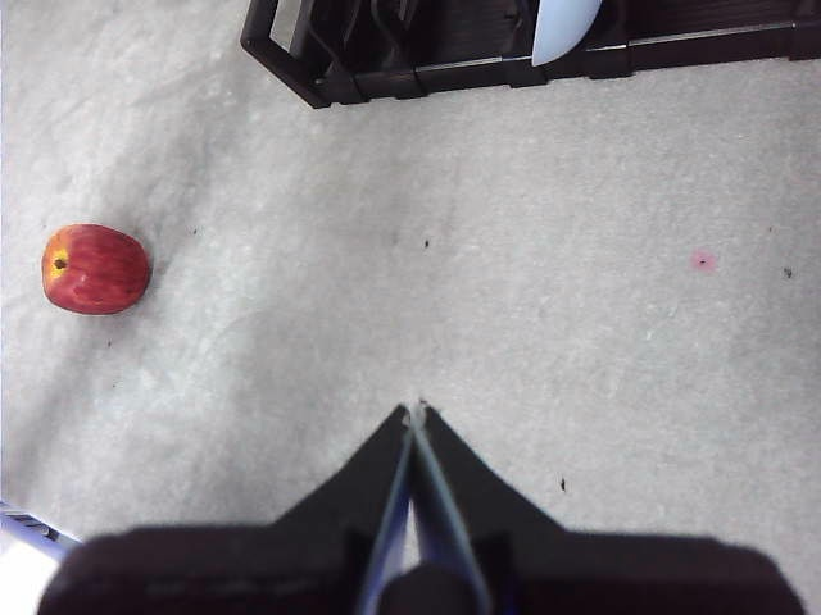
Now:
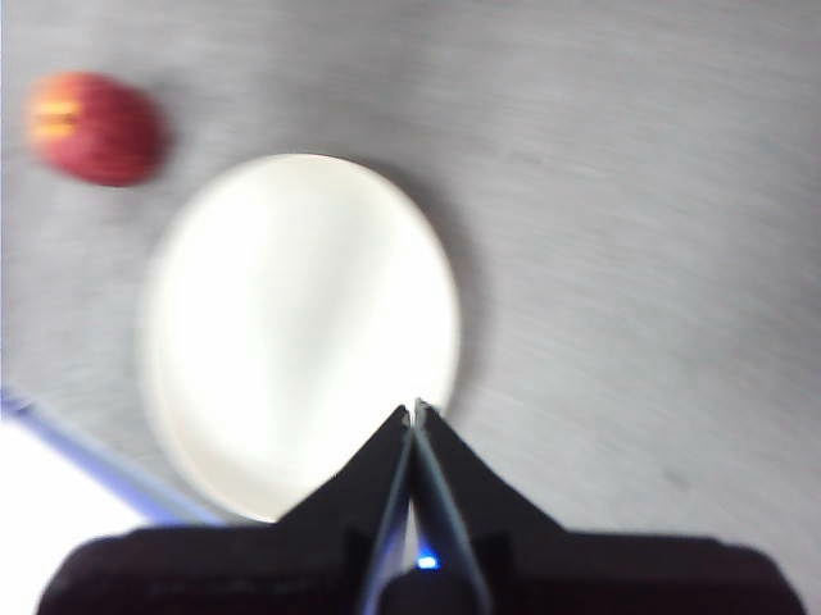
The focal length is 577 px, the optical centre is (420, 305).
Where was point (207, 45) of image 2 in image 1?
[179, 192]
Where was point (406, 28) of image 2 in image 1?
[333, 161]
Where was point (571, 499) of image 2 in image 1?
hidden
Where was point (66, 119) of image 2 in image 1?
[64, 262]
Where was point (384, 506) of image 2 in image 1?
on the gripper
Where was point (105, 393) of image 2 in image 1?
[101, 497]
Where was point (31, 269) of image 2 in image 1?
[35, 396]
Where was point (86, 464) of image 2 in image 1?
hidden
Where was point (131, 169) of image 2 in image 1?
[119, 297]
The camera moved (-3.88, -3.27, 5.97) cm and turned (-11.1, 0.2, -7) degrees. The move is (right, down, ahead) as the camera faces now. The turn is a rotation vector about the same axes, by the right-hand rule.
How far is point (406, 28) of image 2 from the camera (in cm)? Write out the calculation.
Same point in image 1: (333, 161)
Lens distortion: small
Without the rotation = (333, 161) rotated by (11.1, -0.2, 7) degrees = (351, 24)
Parallax in x = 351 - 406 = -55 px
Pixels from centre = 351 - 420 = -69 px
Depth = (focal length × move right - pixels from centre × move ahead) / parallax = (577 × (-3.88) - (-69) × 5.97) / (-55) = (-2238.76 - (-411.93)) / (-55) = -1826.83 / (-55) = 33.2 cm
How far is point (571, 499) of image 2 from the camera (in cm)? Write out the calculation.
Same point in image 1: hidden, so can't triangulate
Depth by eye ≈ 27.1 cm
